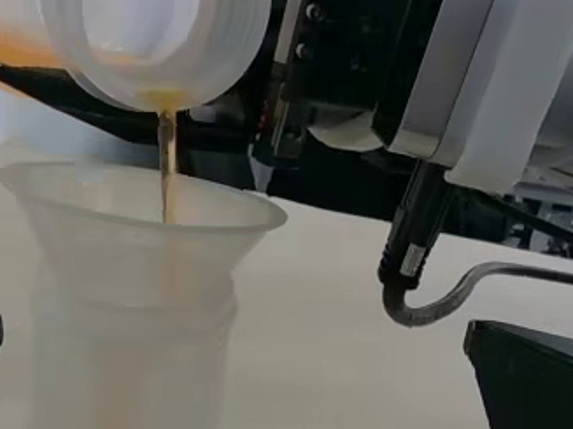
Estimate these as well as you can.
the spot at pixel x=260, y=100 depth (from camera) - 8.1in
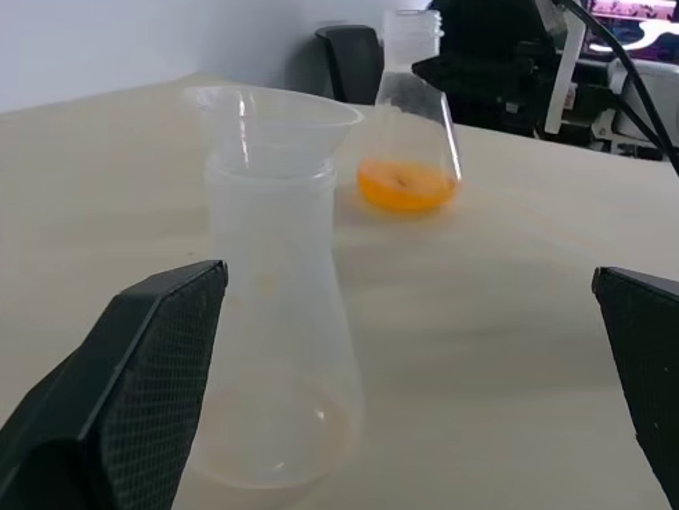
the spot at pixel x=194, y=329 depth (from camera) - 3.4in
